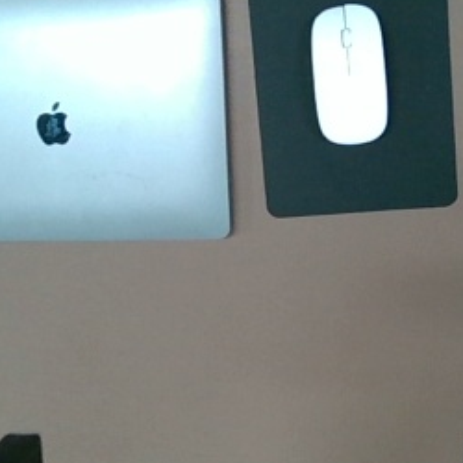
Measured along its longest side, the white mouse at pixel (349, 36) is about 4.5 inches.
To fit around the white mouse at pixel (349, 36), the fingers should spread 2.3 inches.
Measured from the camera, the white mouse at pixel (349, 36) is 22.9 inches away.
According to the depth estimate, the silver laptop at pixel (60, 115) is 24.4 inches from the camera.
